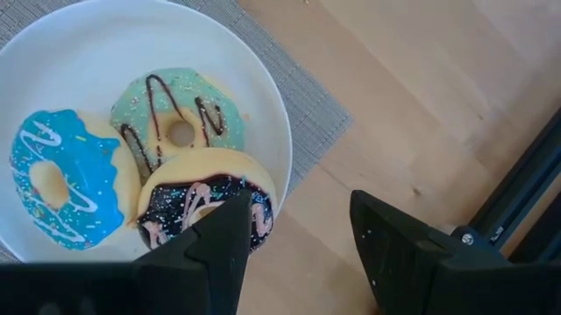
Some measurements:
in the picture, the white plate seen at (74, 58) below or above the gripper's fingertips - above
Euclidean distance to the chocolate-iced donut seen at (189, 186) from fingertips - 7.1 cm
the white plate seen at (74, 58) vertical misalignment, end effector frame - up by 5.2 cm
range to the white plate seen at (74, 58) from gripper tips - 18.8 cm
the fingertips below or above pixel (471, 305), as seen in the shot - above
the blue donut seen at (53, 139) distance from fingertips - 13.3 cm
